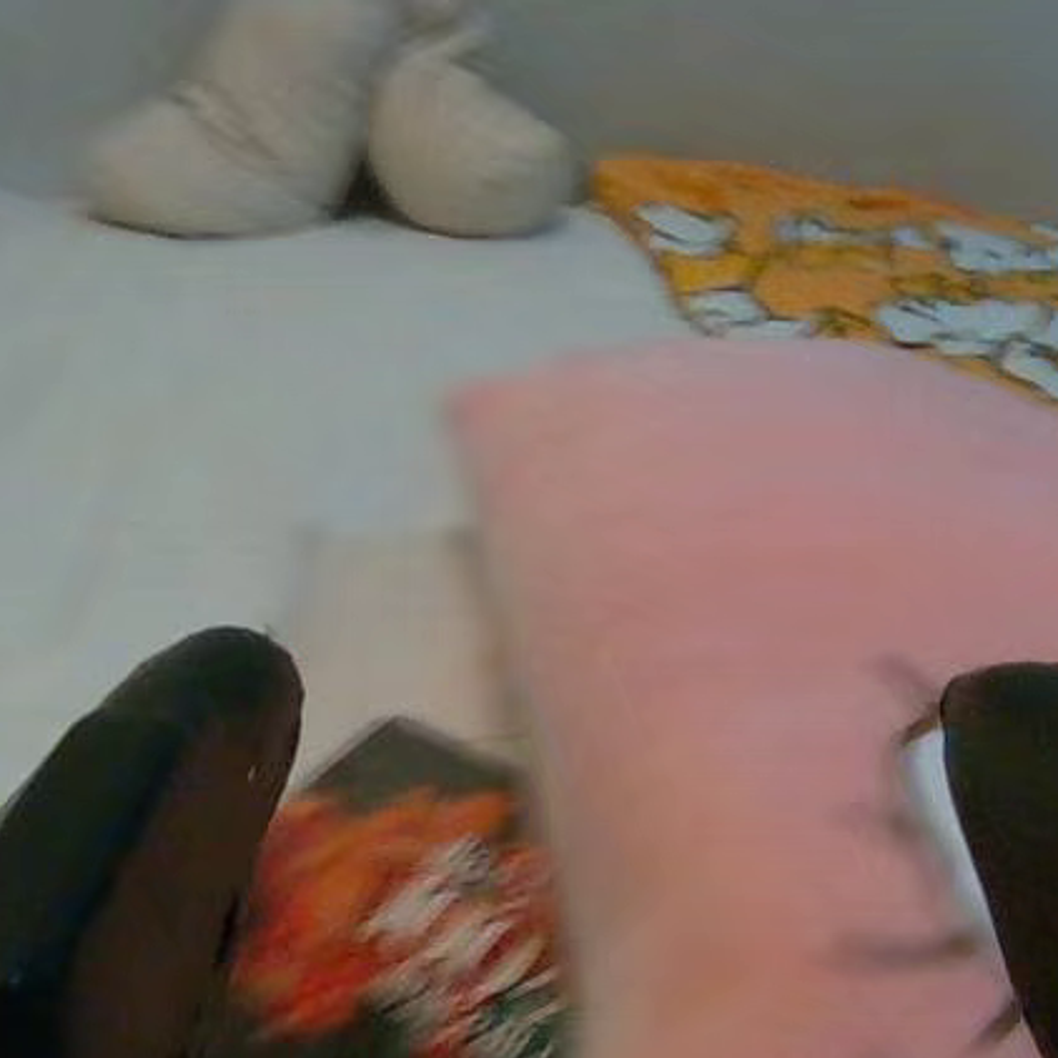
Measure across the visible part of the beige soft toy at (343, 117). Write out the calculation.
True span ≈ 37.4 cm
Endpoints: (124, 117), (532, 117)
Apparent span = 532 - 124 = 408 px
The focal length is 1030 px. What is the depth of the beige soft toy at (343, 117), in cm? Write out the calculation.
Distance from the camera = focal length · true span / apparent span = 1030 · 37.4 / 408 = 94.4 cm
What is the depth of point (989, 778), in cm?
9.4
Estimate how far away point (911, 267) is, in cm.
92.2
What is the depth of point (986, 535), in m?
0.266
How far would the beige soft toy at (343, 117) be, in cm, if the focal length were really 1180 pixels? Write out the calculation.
Distance from the camera = focal length · true span / apparent span = 1180 · 37.4 / 408 = 108.2 cm
